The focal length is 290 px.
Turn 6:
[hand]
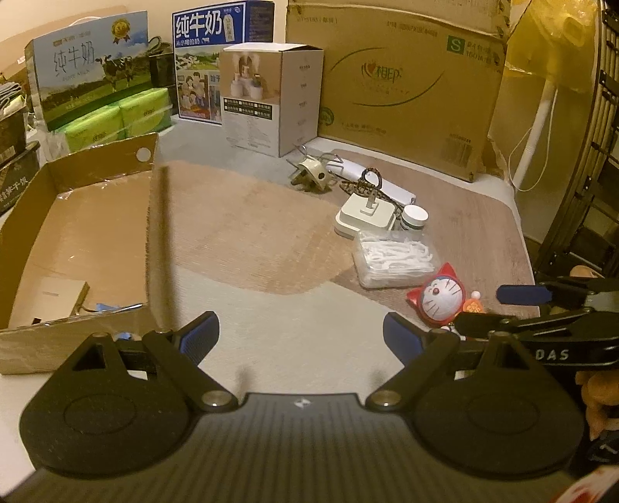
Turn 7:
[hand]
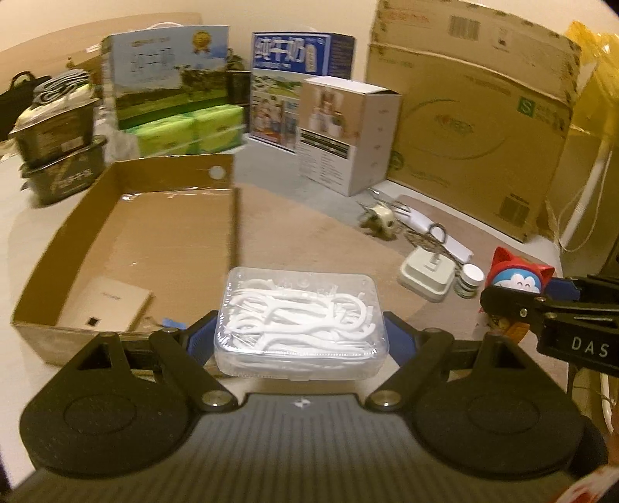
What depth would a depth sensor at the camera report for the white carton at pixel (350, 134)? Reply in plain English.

0.427 metres from the camera.

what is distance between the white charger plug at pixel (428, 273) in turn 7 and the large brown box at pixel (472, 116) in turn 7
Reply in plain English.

Somewhere around 0.303 metres.

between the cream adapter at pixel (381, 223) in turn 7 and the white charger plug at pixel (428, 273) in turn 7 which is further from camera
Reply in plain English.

The more distant is the cream adapter.

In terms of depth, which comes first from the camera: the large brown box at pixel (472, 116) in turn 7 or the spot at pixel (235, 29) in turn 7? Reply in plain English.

The large brown box at pixel (472, 116) in turn 7, it seems.

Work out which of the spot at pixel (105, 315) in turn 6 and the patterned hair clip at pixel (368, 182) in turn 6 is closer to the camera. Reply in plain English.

Going with the spot at pixel (105, 315) in turn 6.

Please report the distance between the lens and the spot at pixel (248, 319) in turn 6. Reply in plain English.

I'd estimate 0.237 metres.

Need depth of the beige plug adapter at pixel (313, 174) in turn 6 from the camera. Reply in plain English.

Estimated at 0.369 metres.

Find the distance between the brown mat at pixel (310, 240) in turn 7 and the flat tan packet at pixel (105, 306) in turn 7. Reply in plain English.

I get 0.265 metres.

